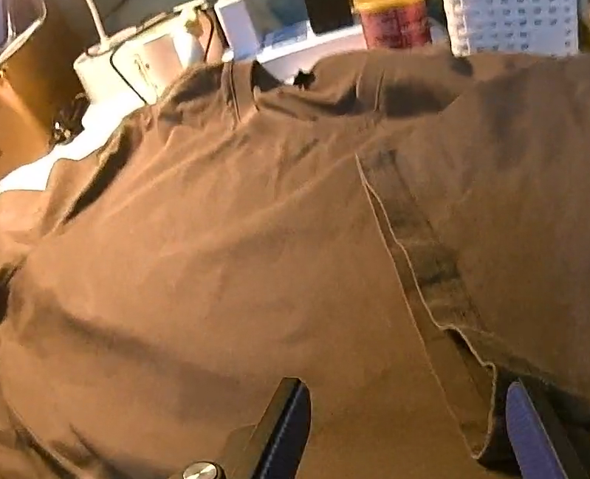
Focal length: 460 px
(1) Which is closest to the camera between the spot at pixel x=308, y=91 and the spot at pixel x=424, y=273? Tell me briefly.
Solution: The spot at pixel x=424, y=273 is closer to the camera.
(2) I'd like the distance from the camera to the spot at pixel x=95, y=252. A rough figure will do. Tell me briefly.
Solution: It's 298 mm away.
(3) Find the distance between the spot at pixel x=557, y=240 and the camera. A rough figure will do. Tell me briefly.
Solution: It's roughly 170 mm from the lens.
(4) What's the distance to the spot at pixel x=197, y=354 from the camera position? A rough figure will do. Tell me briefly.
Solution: It's about 210 mm away.
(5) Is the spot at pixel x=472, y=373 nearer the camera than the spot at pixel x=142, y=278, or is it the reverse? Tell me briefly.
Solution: Closer: the spot at pixel x=472, y=373
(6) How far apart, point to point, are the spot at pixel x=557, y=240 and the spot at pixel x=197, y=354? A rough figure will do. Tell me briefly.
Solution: Somewhere around 171 mm.
